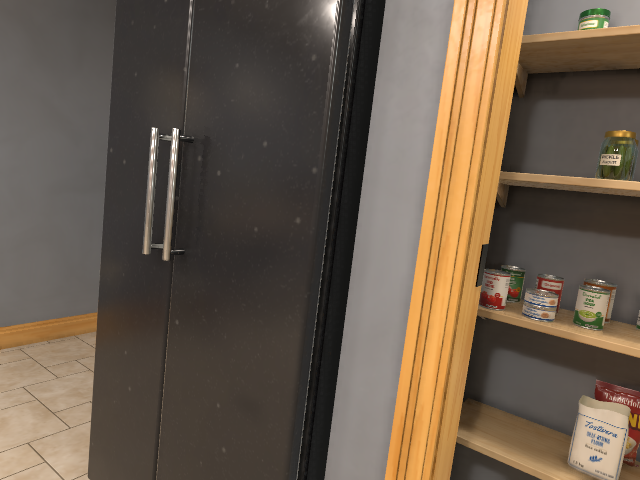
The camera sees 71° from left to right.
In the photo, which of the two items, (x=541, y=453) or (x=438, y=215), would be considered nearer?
(x=438, y=215)

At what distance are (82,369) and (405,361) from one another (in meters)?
2.190

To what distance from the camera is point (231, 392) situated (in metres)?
1.128

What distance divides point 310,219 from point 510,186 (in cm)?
89.9

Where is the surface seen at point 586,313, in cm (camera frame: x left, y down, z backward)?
(-72.6, 20.0, -123.1)

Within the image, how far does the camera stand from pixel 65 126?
8.860 ft

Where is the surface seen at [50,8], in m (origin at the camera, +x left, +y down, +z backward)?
(1.513, -1.299, -2.536)

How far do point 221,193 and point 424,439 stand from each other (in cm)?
72.8

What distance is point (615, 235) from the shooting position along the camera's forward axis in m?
1.371

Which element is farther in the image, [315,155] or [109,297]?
[109,297]

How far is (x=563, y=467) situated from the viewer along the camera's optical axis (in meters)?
1.269

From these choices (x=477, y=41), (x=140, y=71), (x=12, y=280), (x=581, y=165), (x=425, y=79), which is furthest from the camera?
(x=12, y=280)

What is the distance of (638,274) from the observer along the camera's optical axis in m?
1.339

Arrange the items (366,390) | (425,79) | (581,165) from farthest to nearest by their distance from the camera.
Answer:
(581,165) > (366,390) > (425,79)

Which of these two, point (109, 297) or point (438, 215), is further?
point (109, 297)

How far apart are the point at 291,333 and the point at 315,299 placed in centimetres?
9.3

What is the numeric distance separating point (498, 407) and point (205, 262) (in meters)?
1.145

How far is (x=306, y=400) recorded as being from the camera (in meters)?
1.064

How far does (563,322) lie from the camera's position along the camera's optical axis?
1.275 meters

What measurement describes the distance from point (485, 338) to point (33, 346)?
2.563m

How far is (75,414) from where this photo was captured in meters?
2.042

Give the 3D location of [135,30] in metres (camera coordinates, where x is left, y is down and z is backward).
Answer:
(0.545, -0.619, -1.334)

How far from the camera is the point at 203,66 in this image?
1.158 m
